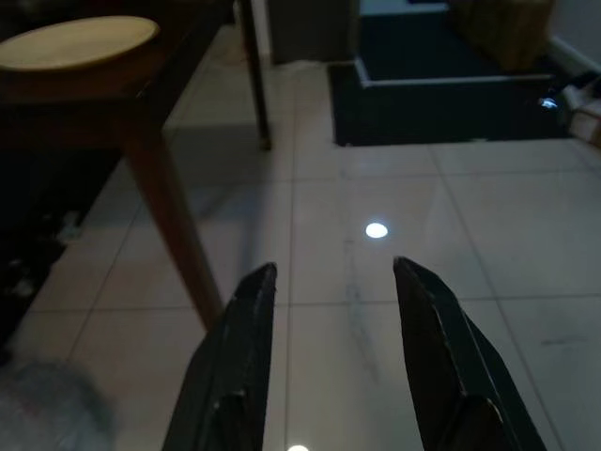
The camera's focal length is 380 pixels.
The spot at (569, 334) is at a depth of 36 inches.
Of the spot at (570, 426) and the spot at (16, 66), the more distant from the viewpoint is the spot at (570, 426).
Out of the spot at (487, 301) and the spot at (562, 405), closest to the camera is the spot at (562, 405).
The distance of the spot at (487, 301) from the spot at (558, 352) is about 7 inches.
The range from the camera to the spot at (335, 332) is 38 inches.
